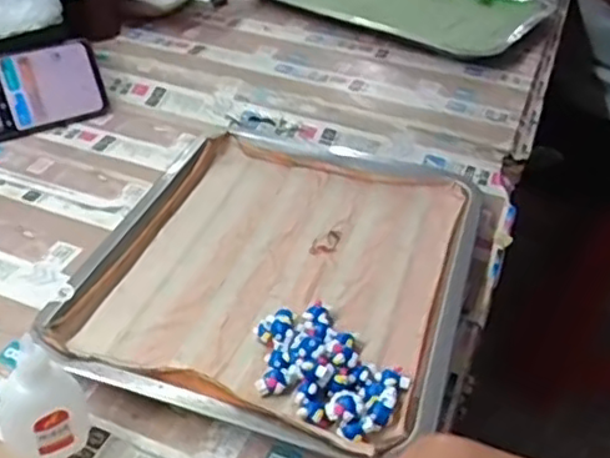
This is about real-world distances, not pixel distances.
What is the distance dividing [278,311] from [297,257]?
0.227ft

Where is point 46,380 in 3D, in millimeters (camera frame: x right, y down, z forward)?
(-137, 80, 384)

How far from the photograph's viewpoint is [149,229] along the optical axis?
1.849 ft

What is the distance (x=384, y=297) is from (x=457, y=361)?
0.238 feet

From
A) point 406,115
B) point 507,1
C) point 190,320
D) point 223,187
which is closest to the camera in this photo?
point 190,320

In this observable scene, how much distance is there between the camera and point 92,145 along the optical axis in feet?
2.202

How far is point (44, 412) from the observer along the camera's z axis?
15.46 inches

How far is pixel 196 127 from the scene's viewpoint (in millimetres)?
700

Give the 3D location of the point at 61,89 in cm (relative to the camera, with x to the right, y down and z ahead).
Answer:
(-23.6, -13.5, 68.9)

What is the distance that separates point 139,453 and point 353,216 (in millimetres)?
265

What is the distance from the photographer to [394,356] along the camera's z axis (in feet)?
1.601

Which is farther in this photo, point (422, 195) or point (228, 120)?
point (228, 120)

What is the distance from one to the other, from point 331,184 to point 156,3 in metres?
0.315

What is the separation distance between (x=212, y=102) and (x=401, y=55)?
219 mm

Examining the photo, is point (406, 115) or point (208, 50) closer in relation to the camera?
point (406, 115)

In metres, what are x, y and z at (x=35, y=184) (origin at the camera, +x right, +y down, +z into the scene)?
(-0.233, -0.039, 0.618)

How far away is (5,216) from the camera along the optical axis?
0.585 metres

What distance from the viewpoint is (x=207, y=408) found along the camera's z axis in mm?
425

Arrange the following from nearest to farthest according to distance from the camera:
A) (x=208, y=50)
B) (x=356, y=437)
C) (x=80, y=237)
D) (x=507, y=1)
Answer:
(x=356, y=437) → (x=80, y=237) → (x=208, y=50) → (x=507, y=1)

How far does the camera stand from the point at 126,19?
810 millimetres

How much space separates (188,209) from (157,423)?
213mm

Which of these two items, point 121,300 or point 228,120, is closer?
point 121,300

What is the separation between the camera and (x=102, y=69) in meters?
0.746
